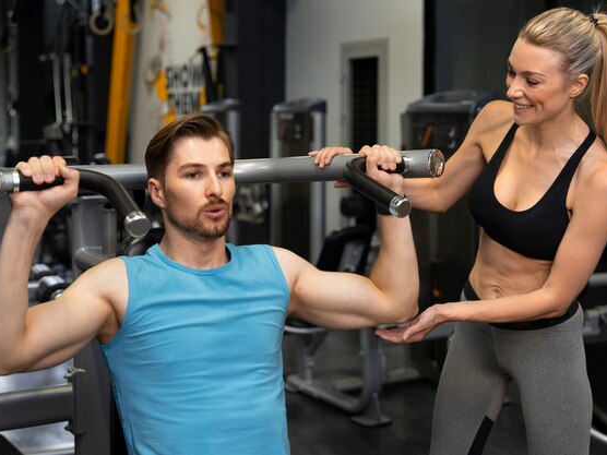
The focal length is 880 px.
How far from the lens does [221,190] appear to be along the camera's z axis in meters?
1.45

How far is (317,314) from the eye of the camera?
1591mm

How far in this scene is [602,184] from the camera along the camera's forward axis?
167 centimetres

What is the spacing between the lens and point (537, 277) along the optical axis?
181 cm

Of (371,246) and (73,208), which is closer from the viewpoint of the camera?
(73,208)

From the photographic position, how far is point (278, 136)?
539 centimetres

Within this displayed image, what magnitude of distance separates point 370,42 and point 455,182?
4.34m

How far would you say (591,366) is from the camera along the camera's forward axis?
2523 mm

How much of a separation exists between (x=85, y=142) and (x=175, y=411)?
8.53 metres

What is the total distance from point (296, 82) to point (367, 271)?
91.0 inches

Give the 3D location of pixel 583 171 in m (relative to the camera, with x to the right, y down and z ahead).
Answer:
(0.54, -0.11, 1.71)

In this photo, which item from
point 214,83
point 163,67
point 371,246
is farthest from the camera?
point 163,67

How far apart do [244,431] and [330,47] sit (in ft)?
18.0

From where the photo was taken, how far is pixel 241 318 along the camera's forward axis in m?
1.45

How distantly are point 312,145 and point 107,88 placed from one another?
5.47 meters

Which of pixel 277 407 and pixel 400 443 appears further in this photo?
pixel 400 443

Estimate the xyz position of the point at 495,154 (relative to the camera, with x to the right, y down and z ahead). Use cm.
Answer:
(40, -15, 186)

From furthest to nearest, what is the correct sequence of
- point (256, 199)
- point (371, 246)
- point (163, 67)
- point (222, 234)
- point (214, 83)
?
1. point (163, 67)
2. point (214, 83)
3. point (256, 199)
4. point (371, 246)
5. point (222, 234)

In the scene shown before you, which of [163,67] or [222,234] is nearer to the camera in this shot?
[222,234]

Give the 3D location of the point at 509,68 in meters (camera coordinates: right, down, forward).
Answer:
(0.40, -0.31, 1.72)

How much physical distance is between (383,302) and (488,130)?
1.84 ft

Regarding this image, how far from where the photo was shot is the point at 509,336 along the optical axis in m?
1.81

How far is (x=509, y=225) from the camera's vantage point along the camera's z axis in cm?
175
